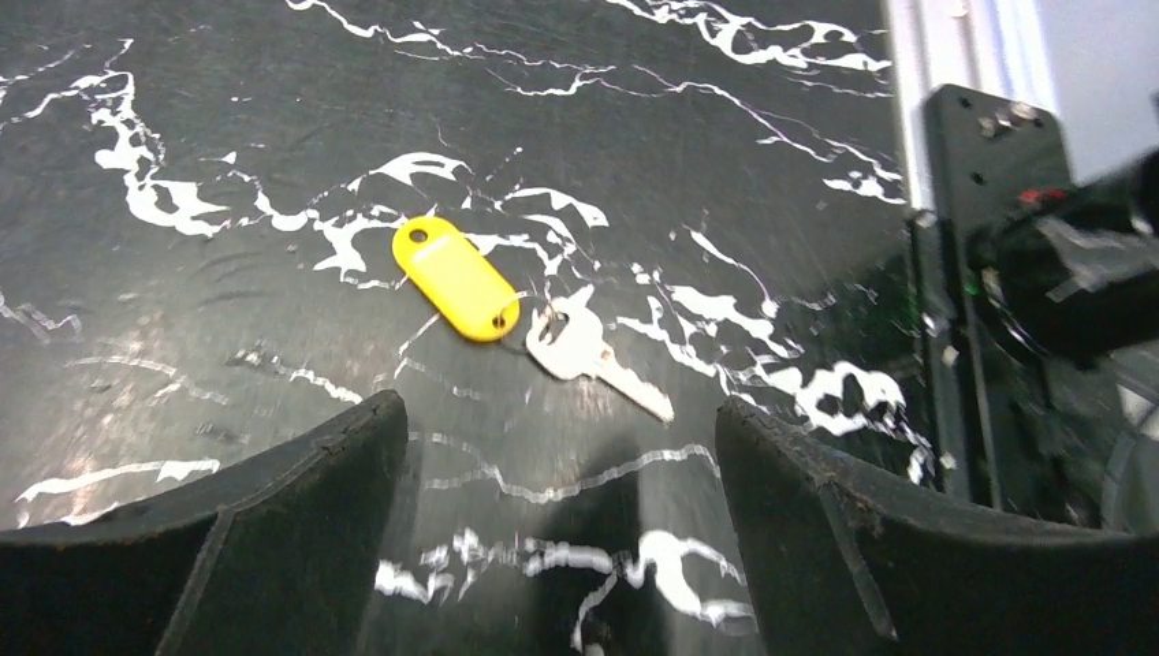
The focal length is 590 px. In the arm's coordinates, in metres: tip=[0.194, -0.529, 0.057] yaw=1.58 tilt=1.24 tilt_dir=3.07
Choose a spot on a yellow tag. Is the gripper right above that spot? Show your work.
Yellow tag: pixel (440, 260)
Spot straight below the gripper: (533, 430)
Offset right in the picture ≈ -0.033 m
Offset up in the picture ≈ 0.050 m
Picture right, in the arm's axes = (cos(yaw), sin(yaw)) = (cos(1.58), sin(1.58)) = (-0.009, 1.000)
Picture up, in the arm's axes = (-sin(yaw), cos(yaw)) = (-1.000, -0.009)
Move = offset right × picture right + offset up × picture up = -0.033 × (-0.009, 1.000) + 0.050 × (-1.000, -0.009) = (-0.050, -0.033) m
Goal = tip + move = (0.194, -0.529) + (-0.050, -0.033) = (0.144, -0.562) m
Distance to move = √((-0.050)² + (-0.033)²) = 0.060 m
Lined up (within 0.02 m)? 0.060 ≥ 0.02, so no
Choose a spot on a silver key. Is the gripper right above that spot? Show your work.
Silver key: pixel (573, 356)
Spot straight below the gripper: (533, 430)
Offset right in the picture ≈ 0.012 m
Offset up in the picture ≈ 0.024 m
Picture right, in the arm's axes = (cos(yaw), sin(yaw)) = (cos(1.58), sin(1.58)) = (-0.009, 1.000)
Picture up, in the arm's axes = (-sin(yaw), cos(yaw)) = (-1.000, -0.009)
Move = offset right × picture right + offset up × picture up = 0.012 × (-0.009, 1.000) + 0.024 × (-1.000, -0.009) = (-0.024, 0.012) m
Goal = tip + move = (0.194, -0.529) + (-0.024, 0.012) = (0.170, -0.517) m
Distance to move = √((-0.024)² + 0.012²) = 0.027 m
Lined up (within 0.02 m)? 0.027 ≥ 0.02, so no
